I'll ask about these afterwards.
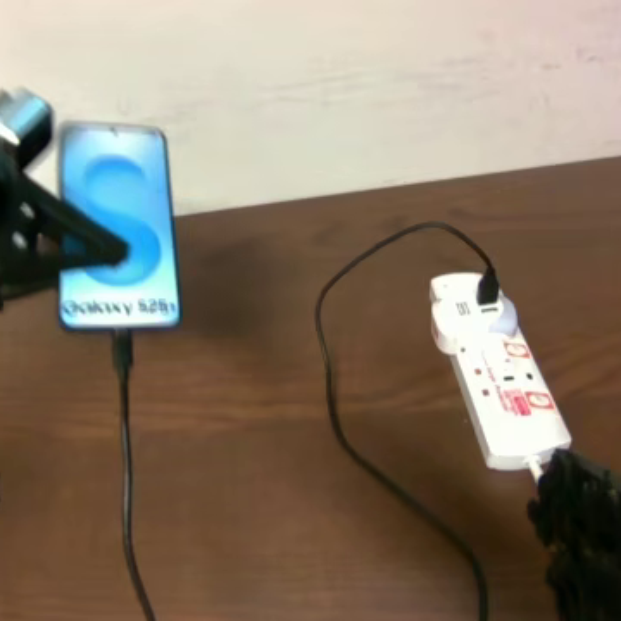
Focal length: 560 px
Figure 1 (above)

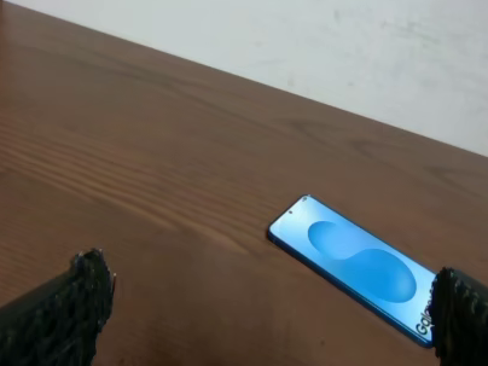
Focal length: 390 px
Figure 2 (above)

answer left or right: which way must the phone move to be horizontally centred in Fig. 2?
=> left
